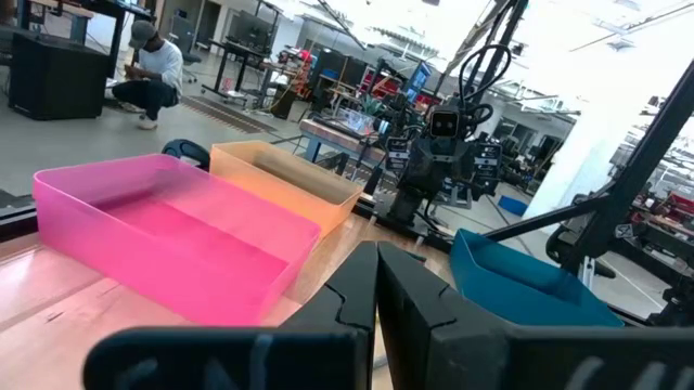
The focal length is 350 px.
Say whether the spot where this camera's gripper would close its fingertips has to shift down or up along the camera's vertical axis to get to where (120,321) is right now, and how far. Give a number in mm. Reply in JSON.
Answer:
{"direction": "down", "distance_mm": 88}

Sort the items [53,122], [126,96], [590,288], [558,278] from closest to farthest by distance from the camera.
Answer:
1. [590,288]
2. [558,278]
3. [53,122]
4. [126,96]

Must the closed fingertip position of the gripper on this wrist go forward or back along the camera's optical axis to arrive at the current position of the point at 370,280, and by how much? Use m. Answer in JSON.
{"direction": "back", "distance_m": 0.032}

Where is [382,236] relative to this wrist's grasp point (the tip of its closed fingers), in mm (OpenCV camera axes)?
(56, 59, 608)

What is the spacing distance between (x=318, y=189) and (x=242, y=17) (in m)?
4.32

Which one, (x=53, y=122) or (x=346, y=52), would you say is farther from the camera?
(x=346, y=52)

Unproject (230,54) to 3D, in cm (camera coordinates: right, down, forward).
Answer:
(-153.2, -185.0, 449.4)

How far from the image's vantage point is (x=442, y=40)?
4.21m

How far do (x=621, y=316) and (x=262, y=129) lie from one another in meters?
3.89

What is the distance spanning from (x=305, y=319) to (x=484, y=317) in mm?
31

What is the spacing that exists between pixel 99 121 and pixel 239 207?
11.206 ft

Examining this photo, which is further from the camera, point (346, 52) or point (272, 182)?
point (346, 52)

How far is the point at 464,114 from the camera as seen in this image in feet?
2.20

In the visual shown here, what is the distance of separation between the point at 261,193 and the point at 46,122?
3.08 metres

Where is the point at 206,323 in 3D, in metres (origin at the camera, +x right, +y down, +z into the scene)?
(-0.133, 0.117, 0.325)

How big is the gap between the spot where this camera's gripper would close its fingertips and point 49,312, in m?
0.32

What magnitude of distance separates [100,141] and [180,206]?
9.354 feet

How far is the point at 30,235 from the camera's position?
1.164 ft

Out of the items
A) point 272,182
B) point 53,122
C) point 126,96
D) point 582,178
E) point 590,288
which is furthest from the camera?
point 582,178

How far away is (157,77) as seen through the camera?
3042 mm

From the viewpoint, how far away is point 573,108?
4166mm

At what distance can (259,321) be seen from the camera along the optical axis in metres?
0.33

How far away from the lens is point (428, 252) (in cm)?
72.3

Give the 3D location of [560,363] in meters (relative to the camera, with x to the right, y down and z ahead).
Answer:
(0.022, 0.017, 0.036)

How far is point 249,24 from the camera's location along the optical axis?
4.31m

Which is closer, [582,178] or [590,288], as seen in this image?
[590,288]

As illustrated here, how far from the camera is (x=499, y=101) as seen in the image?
172.10 inches
